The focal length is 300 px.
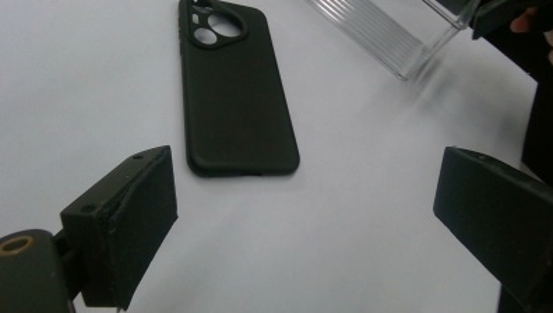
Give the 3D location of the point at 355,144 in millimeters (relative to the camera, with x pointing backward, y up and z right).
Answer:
(-255, 10, 66)

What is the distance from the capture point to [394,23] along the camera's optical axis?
0.37 meters

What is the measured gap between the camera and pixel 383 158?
259 millimetres

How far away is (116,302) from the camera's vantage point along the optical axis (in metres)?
0.07

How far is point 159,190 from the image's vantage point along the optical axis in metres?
0.09

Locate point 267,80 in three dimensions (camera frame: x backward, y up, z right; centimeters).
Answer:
(-23.9, 6.0, -0.7)

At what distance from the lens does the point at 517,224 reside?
0.07 meters

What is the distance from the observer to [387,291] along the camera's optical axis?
20.2 cm

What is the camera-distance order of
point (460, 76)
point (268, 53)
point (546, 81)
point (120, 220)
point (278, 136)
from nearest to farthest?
point (120, 220) → point (278, 136) → point (268, 53) → point (460, 76) → point (546, 81)

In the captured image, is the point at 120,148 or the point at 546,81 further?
the point at 546,81

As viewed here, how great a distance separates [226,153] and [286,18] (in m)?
0.18

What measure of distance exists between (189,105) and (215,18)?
99mm

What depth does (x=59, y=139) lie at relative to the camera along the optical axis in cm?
17.1

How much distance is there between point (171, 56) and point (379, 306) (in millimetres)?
228

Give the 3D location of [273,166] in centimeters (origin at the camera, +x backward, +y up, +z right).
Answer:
(-20.6, -0.7, -0.2)

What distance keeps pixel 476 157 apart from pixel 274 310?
0.443ft

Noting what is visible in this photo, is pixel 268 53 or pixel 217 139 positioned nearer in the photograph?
pixel 217 139

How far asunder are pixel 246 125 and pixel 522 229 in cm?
16.6

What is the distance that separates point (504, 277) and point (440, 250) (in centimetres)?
18.1

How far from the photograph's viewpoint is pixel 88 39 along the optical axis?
0.21 meters

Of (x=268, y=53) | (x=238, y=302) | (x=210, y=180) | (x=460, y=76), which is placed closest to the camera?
(x=238, y=302)

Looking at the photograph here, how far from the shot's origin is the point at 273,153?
0.687 ft
